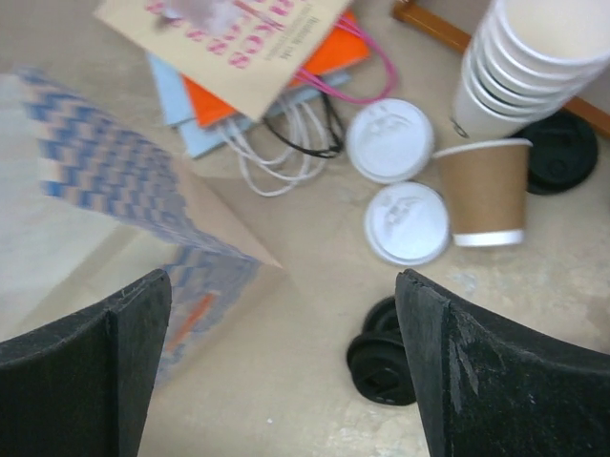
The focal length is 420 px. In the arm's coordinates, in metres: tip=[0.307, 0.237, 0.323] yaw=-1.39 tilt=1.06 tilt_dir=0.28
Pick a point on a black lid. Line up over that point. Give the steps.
Black lid: pixel (561, 135)
Going straight down, the gripper lands at: (334, 293)
Offset right in the image ≈ 0.232 m
Offset up in the image ≈ 0.155 m
Image right, in the arm's axes = (cos(yaw), sin(yaw)) = (cos(-1.39), sin(-1.39)) = (0.180, -0.984)
Image up, in the arm's axes = (-sin(yaw), cos(yaw)) = (0.984, 0.180)
Move = offset right × image right + offset up × image up = 0.232 × (0.180, -0.984) + 0.155 × (0.984, 0.180) = (0.194, -0.200) m
Goal = tip + move = (0.307, 0.237) + (0.194, -0.200) = (0.501, 0.037) m
Distance to move = √(0.194² + (-0.200)²) = 0.279 m
Already lined up (within 0.02 m)? 0.279 ≥ 0.02, so no
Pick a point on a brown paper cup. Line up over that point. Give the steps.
Brown paper cup: pixel (483, 167)
Going straight down, the gripper lands at: (334, 293)
Offset right in the image ≈ 0.140 m
Offset up in the image ≈ 0.110 m
Image right, in the arm's axes = (cos(yaw), sin(yaw)) = (cos(-1.39), sin(-1.39)) = (0.180, -0.984)
Image up, in the arm's axes = (-sin(yaw), cos(yaw)) = (0.984, 0.180)
Move = offset right × image right + offset up × image up = 0.140 × (0.180, -0.984) + 0.110 × (0.984, 0.180) = (0.133, -0.118) m
Goal = tip + move = (0.307, 0.237) + (0.133, -0.118) = (0.440, 0.119) m
Distance to move = √(0.133² + (-0.118)²) = 0.178 m
Already lined up (within 0.02 m)? 0.178 ≥ 0.02, so no
